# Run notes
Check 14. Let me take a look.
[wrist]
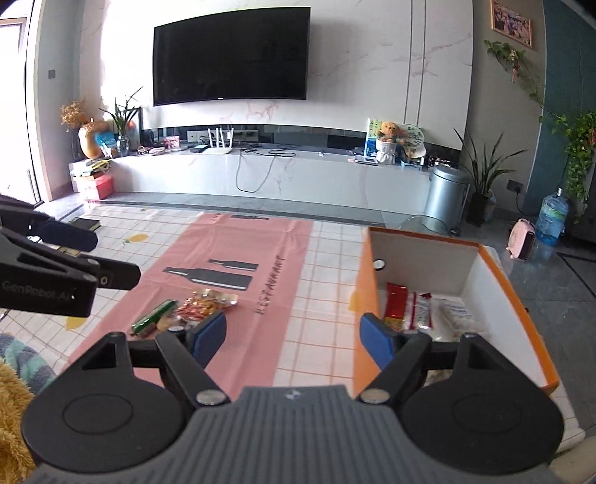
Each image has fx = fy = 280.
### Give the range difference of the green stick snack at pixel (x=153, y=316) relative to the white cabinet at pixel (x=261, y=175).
-57.4 inches

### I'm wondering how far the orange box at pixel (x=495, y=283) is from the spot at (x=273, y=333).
13.6 inches

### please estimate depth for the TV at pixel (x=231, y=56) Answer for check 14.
60.9 inches

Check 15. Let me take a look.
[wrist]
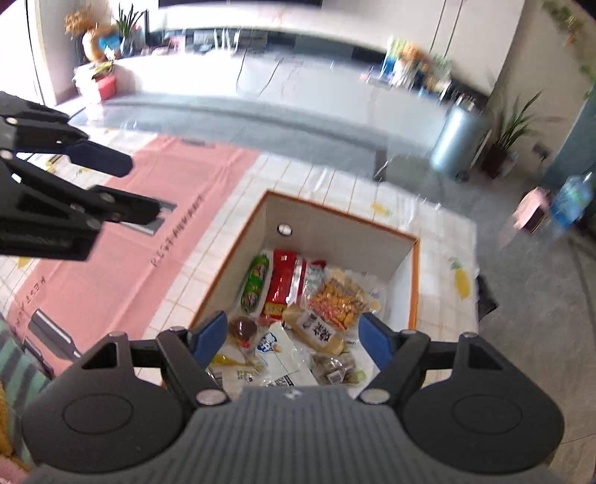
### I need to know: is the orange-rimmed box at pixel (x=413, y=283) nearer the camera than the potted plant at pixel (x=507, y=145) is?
yep

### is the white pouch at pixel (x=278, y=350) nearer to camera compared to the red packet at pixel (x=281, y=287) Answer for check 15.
yep

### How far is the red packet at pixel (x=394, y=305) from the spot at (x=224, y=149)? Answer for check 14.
71.0 inches

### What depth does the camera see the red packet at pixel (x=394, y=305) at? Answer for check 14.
16.3 inches

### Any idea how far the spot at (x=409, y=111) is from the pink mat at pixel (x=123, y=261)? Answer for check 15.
64.2 inches

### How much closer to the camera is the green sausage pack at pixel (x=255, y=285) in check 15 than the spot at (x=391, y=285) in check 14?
3.3 inches

